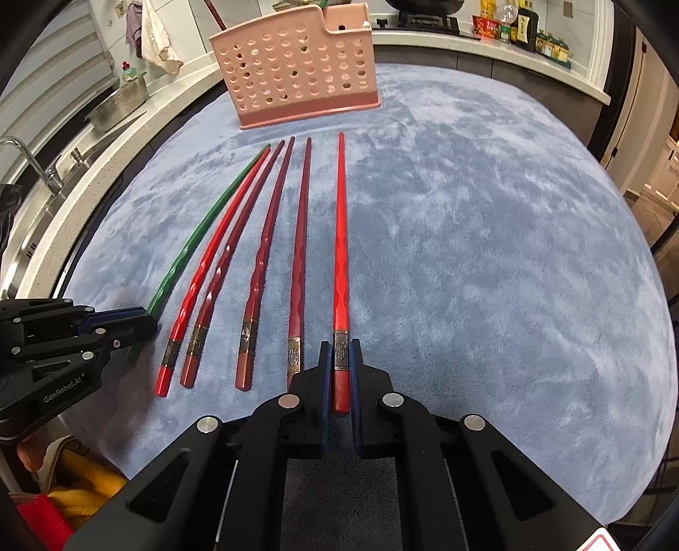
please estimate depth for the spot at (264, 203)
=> 19.7 cm.
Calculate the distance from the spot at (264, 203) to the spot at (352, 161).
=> 8.2 cm.
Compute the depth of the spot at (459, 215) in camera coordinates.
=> 16.2 cm.
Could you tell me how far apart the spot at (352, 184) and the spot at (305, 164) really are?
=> 5.4 cm.
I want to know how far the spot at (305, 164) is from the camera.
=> 21.3 cm.
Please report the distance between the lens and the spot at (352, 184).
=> 19.2 cm.
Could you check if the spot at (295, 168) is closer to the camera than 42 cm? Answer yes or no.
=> Yes.
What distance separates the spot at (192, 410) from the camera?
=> 12.4 cm.
